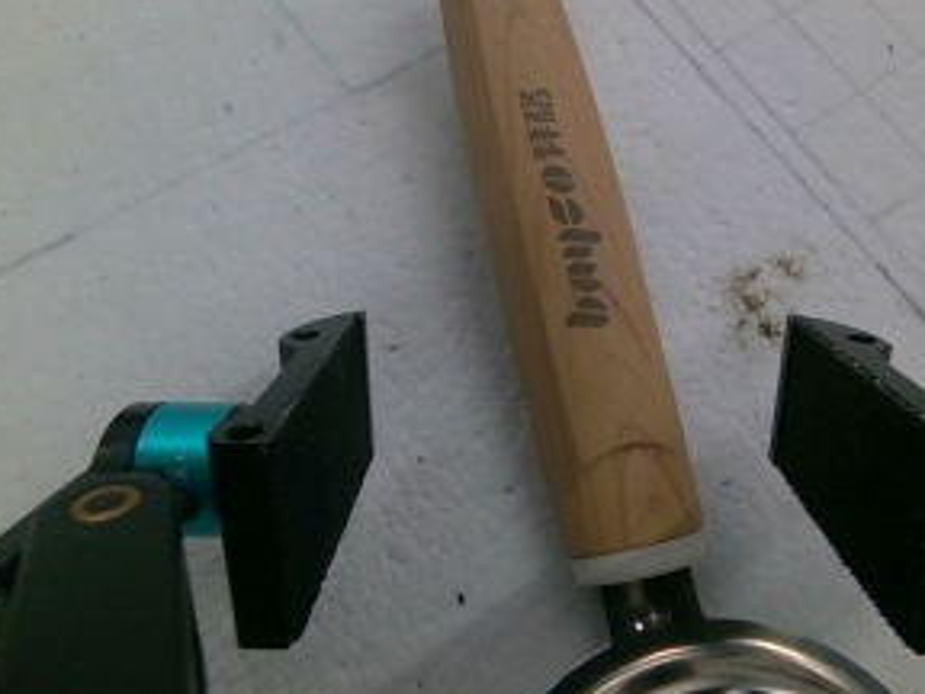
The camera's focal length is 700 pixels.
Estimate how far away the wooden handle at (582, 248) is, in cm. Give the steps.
Actual size ≈ 2.2 cm
Edges: (496, 270), (630, 237)
Size in the image = √((630 − 496)² + (270 − 237)²) = 138 px
Distance from the camera = focal length × actual size / size in the image = 700 × 2.2 / 138 = 11.2 cm
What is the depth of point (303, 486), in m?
0.073
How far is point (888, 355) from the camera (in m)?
0.086
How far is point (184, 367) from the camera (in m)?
0.117
